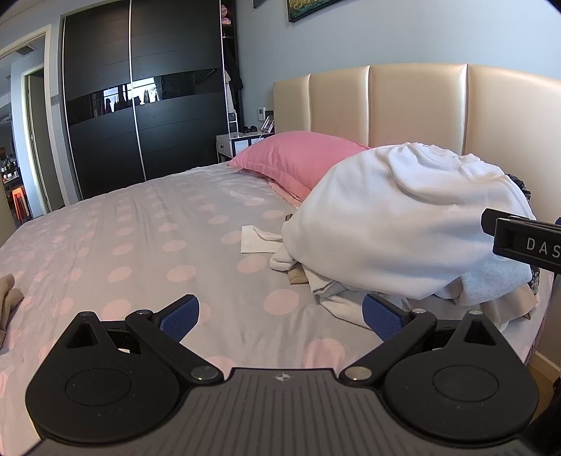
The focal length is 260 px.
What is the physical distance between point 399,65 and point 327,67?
555 millimetres

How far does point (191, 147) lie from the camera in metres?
2.265

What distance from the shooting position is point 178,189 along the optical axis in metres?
1.164

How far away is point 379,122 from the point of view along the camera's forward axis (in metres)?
0.974

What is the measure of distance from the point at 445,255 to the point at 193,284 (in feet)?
1.561

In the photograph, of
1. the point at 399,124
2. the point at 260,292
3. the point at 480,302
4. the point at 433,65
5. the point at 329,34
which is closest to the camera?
the point at 480,302

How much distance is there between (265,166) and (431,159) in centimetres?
83.7

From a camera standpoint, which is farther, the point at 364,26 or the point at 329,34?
the point at 329,34

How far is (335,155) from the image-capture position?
93.6 cm

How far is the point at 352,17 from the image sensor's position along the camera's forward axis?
92.5 centimetres

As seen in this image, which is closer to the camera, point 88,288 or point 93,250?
point 88,288

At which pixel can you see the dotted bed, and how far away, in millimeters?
[140,228], 811 millimeters

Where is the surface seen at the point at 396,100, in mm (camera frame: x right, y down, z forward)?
(451, -528, 854)

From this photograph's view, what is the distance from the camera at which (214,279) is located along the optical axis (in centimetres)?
54.4

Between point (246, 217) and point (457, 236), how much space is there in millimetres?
639

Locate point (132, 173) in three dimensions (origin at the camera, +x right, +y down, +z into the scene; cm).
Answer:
(-137.5, -56.7, 208.2)

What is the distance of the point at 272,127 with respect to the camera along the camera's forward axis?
1823 millimetres

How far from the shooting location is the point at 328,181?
1.673 feet
